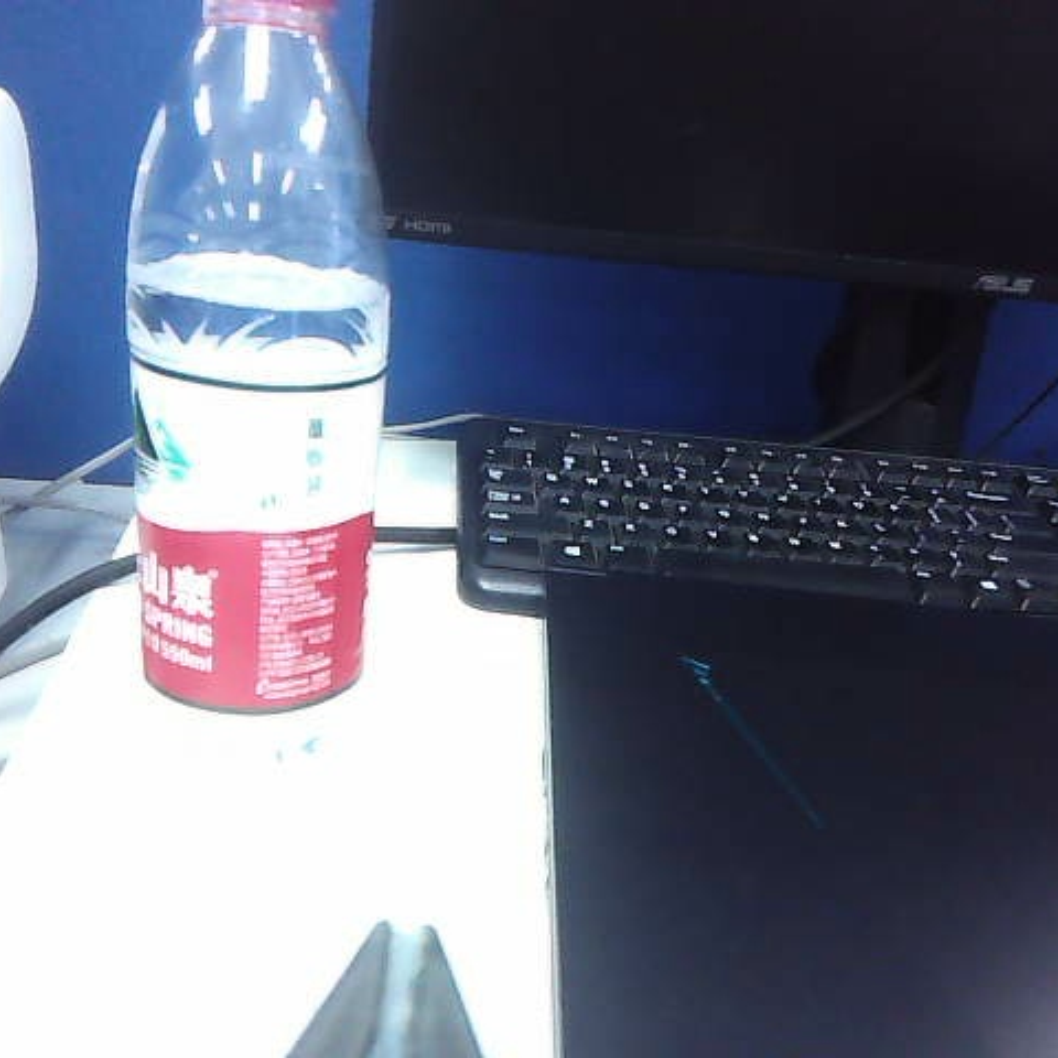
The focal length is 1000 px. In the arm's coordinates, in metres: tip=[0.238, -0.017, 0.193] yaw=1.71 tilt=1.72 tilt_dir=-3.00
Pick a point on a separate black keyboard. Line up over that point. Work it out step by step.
Separate black keyboard: at (825, 514)
Going straight down, the gripper lands: below the picture
Gap right in the picture: about 0.172 m
Gap up in the picture: about 0.382 m
Picture right, in the arm's axes = (cos(yaw), sin(yaw)) = (cos(1.71), sin(1.71)) = (-0.139, 0.990)
Picture up, in the arm's axes = (-sin(yaw), cos(yaw)) = (-0.990, -0.139)
Move = gap right * picture right + gap up * picture up = 0.172 * (-0.139, 0.990) + 0.382 * (-0.990, -0.139) = (-0.402, 0.117) m
Goal = tip + move = (0.238, -0.017) + (-0.402, 0.117) = (-0.164, 0.100) m
Length of the move = sqrt((-0.402)^2 + 0.117^2) = 0.419 m
Lined up already (within 0.02 m)? 0.419 >= 0.02, so no
